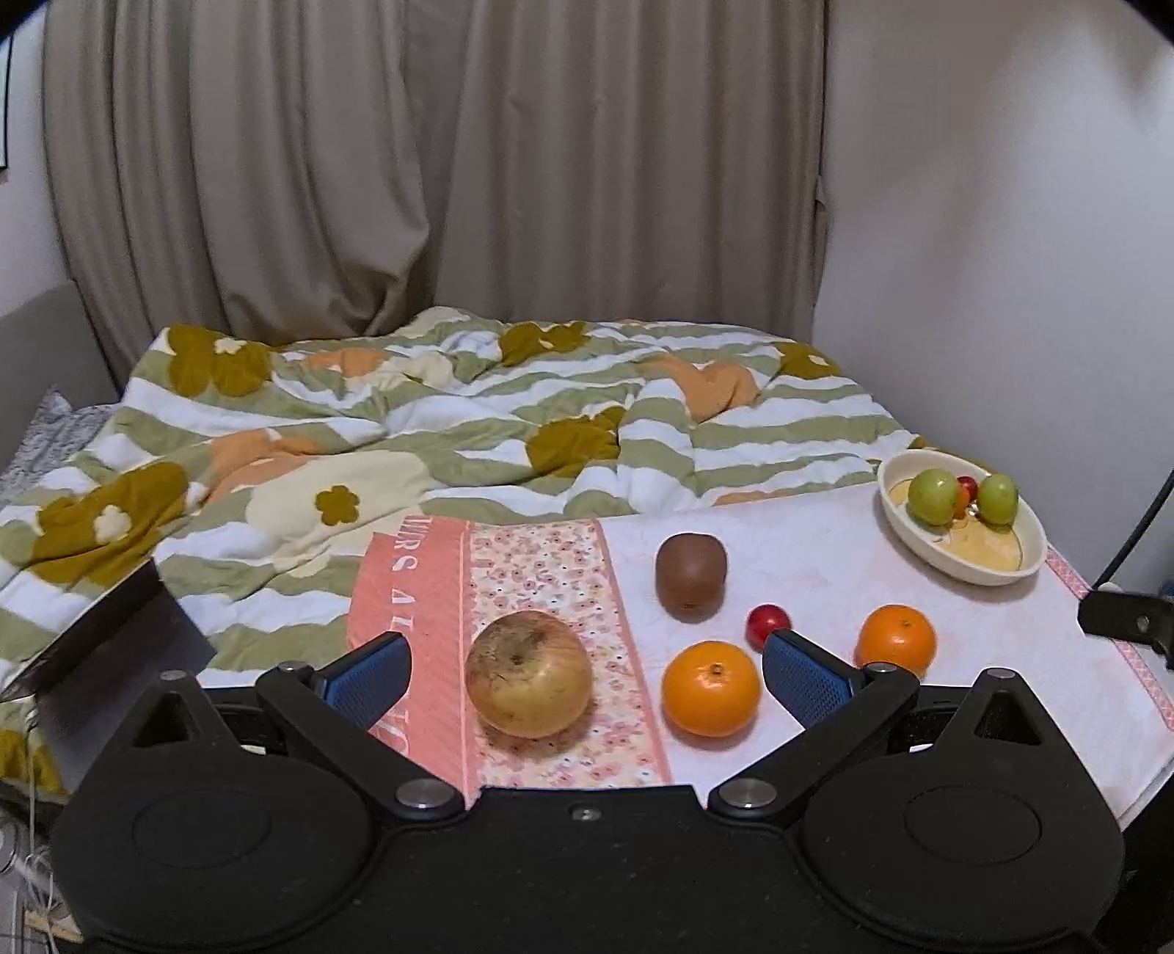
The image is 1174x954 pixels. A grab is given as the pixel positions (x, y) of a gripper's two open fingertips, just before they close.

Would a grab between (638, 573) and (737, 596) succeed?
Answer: Yes

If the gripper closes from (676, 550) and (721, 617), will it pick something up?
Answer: Yes

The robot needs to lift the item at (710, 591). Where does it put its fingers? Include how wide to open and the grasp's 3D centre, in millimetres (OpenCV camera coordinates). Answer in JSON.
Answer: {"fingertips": [[639, 575], [736, 595]], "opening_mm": 73, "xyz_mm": [73, 53, 394]}

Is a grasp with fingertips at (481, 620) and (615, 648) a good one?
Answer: No

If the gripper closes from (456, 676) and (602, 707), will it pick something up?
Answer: Yes

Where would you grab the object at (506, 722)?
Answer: [[451, 691], [608, 677]]

